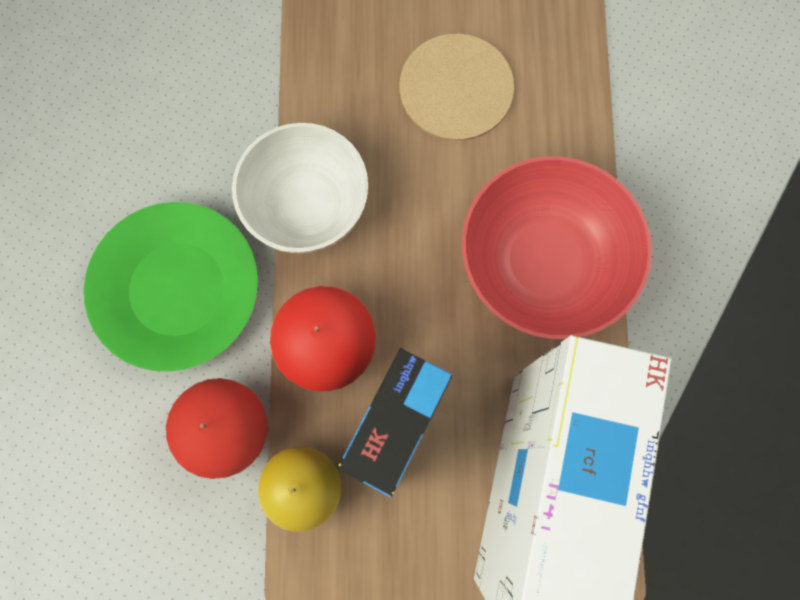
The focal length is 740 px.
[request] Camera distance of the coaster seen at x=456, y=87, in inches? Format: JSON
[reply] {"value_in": 25.9}
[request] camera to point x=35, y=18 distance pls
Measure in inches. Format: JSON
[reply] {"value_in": 26.8}
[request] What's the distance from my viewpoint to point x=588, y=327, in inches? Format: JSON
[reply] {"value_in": 22.8}
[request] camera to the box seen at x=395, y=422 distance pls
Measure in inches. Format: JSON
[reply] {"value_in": 17.8}
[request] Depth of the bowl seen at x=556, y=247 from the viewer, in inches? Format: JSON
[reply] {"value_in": 24.7}
